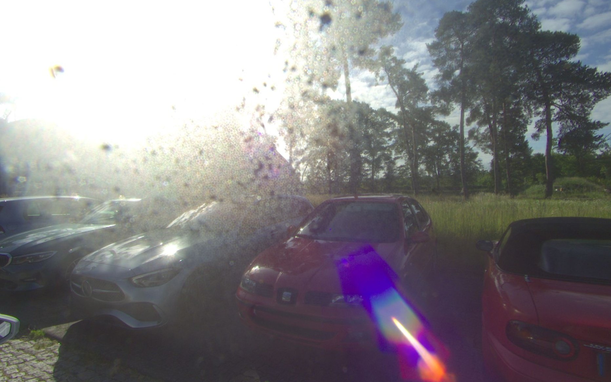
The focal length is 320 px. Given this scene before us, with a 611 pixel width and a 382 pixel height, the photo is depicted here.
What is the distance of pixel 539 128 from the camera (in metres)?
35.6

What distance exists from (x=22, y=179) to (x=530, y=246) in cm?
8262

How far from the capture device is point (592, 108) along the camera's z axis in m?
36.9

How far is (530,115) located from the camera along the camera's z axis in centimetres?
3604

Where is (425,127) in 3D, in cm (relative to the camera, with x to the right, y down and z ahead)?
(1977, -998, 5303)

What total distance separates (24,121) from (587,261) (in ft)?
90.8

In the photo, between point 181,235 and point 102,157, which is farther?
point 102,157

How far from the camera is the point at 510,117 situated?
41.7m

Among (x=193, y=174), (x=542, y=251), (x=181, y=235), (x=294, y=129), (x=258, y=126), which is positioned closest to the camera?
(x=542, y=251)

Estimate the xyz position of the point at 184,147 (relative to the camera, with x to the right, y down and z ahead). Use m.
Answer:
(-9.67, -3.34, 25.71)

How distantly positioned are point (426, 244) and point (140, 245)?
3.45m

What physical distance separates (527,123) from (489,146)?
883 centimetres

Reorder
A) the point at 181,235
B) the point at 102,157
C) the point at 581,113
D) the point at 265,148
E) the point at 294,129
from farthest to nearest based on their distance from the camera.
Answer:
the point at 581,113
the point at 102,157
the point at 265,148
the point at 294,129
the point at 181,235

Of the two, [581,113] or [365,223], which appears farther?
[581,113]

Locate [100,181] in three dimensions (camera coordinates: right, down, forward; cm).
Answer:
(-3476, -153, 5446)

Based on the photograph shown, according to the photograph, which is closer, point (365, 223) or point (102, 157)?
point (365, 223)

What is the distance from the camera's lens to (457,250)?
20.8 feet

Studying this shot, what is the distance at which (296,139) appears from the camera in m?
14.0

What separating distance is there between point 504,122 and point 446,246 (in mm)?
39296

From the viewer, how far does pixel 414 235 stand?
3667 millimetres

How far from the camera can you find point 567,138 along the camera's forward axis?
37847mm

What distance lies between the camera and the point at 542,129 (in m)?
35.6

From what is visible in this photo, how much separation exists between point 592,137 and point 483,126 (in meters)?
14.7
